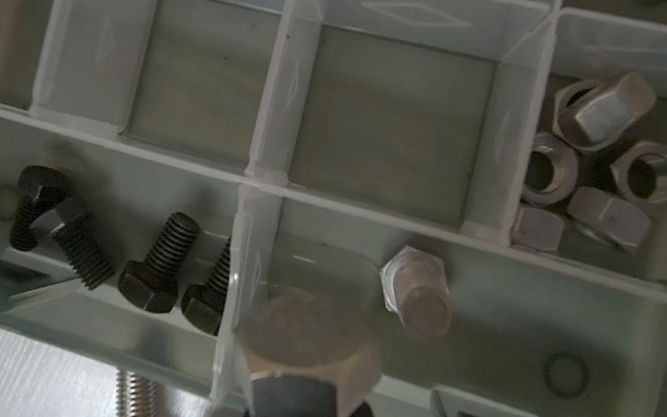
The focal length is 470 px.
Operator: Please report the distance between the lens and the organizer case @ [636, 329]. I need it in cm. A rough figure will do.
Robot: Roughly 18 cm.
Operator: How far is point [549, 12] from me, looking through this camera (cm)? A rough figure will do.
Robot: Around 13 cm.
Operator: Point [404, 94] is how far from the camera (cm)? A rough figure will do.
Robot: That's 18 cm.
